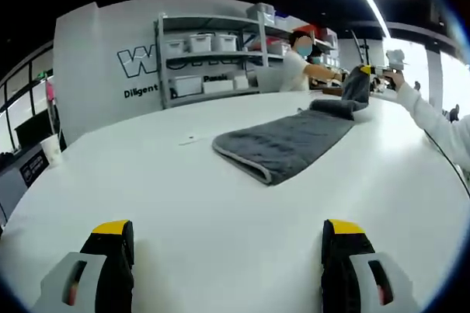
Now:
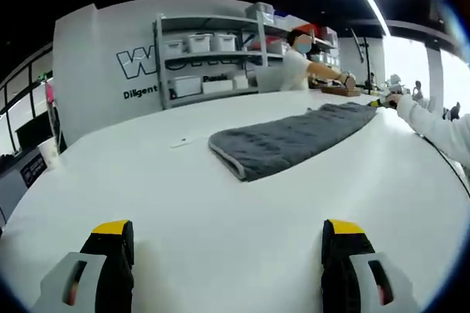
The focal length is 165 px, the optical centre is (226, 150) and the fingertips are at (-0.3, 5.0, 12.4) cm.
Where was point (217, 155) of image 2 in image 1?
[223, 157]
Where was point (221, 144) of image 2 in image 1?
[229, 147]
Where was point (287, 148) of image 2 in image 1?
[298, 148]
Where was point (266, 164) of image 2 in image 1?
[289, 165]
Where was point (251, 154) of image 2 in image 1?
[270, 156]
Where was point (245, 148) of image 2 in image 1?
[258, 151]
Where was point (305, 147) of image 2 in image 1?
[313, 147]
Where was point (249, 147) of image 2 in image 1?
[261, 149]
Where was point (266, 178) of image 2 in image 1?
[289, 179]
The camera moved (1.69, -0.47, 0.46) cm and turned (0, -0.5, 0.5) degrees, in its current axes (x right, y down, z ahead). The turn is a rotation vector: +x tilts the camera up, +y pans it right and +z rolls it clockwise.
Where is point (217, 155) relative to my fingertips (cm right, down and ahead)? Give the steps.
Match in image 1: (223, 157)
Lens distortion: too large to triangulate
Depth: about 25.8 cm
Right of the camera = (x - centre x) * depth / focal length = (217 - 226) * 25.8 / 165 = -1.4 cm
Down from the camera = (y - centre y) * depth / focal length = (155 - 150) * 25.8 / 165 = 0.8 cm
Offset = (right, down, depth) - fingertips = (-1.4, 0.8, 25.8) - (-0.3, 5.0, 12.4) = (-1.1, -4.2, 13.4) cm
Would closing now pinch that exact spot? no
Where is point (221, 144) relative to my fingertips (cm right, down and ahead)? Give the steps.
Match in image 1: (229, 147)
Lens distortion: small
Without the rotation = (229, 147) rotated by (0, 0.5, -0.5) degrees = (230, 147)
Parallax in x = 230 - 221 = 9 px, too small to triangulate
Depth: about 26.7 cm
Right of the camera = (x - centre x) * depth / focal length = (221 - 226) * 26.7 / 165 = -0.8 cm
Down from the camera = (y - centre y) * depth / focal length = (144 - 150) * 26.7 / 165 = -1.0 cm
Offset = (right, down, depth) - fingertips = (-0.8, -1.0, 26.7) - (-0.3, 5.0, 12.4) = (-0.5, -6.0, 14.3) cm
Would closing now pinch that exact spot? no
